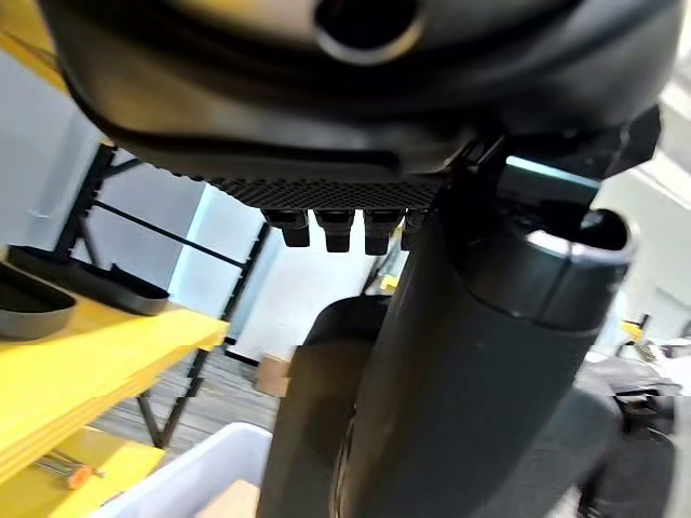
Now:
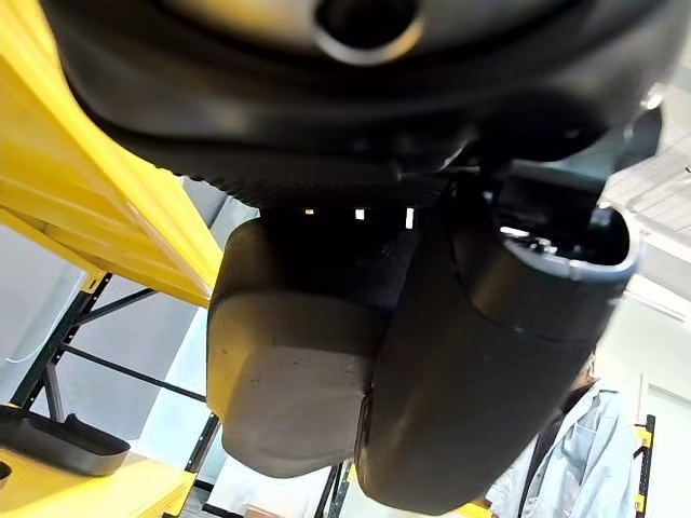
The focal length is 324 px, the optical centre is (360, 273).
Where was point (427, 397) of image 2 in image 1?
on the gripper
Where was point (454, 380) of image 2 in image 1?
on the gripper
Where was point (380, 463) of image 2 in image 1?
on the gripper
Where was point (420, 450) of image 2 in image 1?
on the gripper
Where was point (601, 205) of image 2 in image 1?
on the gripper
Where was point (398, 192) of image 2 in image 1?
on the gripper
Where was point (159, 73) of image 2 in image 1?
on the gripper
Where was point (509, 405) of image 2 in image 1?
on the gripper
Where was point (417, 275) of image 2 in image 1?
on the gripper
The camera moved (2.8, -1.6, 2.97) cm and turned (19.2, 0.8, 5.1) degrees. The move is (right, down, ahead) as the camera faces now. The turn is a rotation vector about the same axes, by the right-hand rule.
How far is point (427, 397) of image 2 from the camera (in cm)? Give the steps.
Same point in image 1: it moves with the camera, so can't triangulate
Depth ≈ 7.1 cm
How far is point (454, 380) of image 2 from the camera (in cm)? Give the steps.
Same point in image 1: it moves with the camera, so can't triangulate
Depth ≈ 6.5 cm
